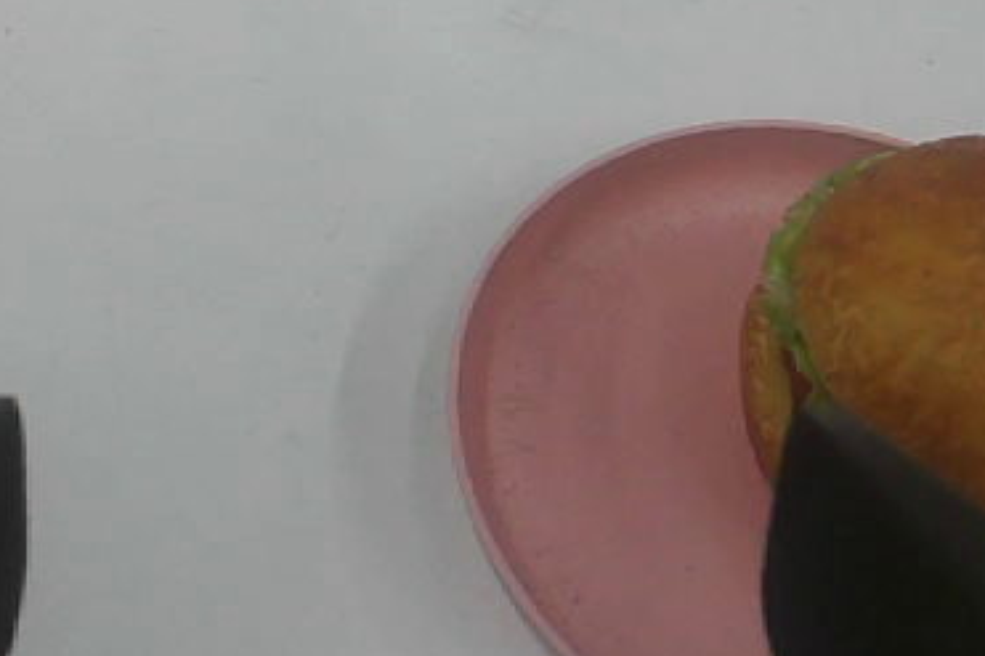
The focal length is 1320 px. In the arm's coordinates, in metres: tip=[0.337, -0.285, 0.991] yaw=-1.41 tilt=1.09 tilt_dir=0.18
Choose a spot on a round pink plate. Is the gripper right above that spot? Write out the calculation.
Round pink plate: at (593, 386)
Where the gripper would land: below the picture
Gap right in the picture ≈ 0.051 m
Gap up in the picture ≈ 0.148 m
Picture right, in the arm's axes = (cos(yaw), sin(yaw)) = (cos(-1.41), sin(-1.41)) = (0.160, -0.987)
Picture up, in the arm's axes = (-sin(yaw), cos(yaw)) = (0.987, 0.160)
Move = gap right · picture right + gap up · picture up = 0.051 · (0.160, -0.987) + 0.148 · (0.987, 0.160) = (0.154, -0.027) m
Goal = tip + move = (0.337, -0.285) + (0.154, -0.027) = (0.491, -0.312) m
Length of the move = √(0.154² + (-0.027)²) = 0.156 m
Lined up (within 0.02 m)? 0.156 ≥ 0.02, so no
